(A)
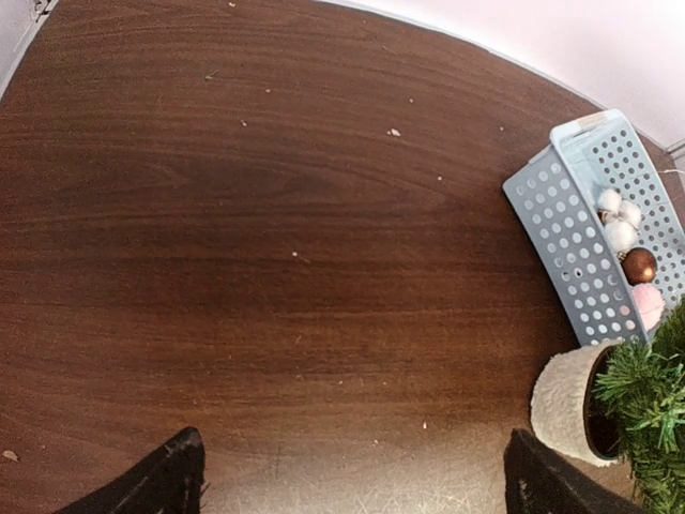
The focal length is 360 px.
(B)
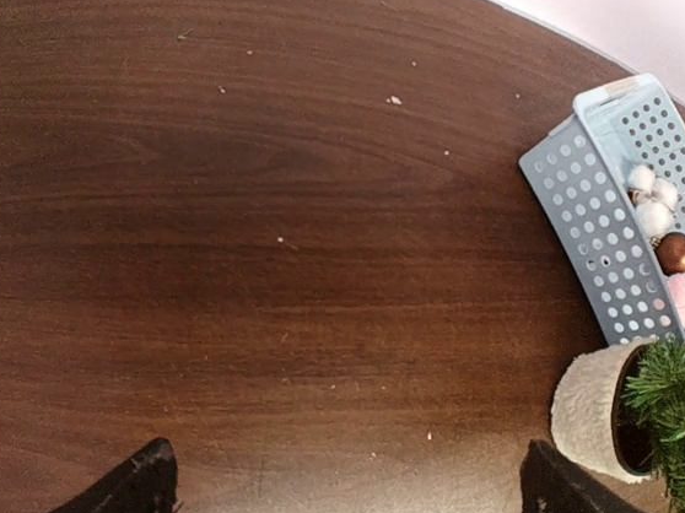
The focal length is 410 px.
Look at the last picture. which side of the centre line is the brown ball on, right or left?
right
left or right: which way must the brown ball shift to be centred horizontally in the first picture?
left
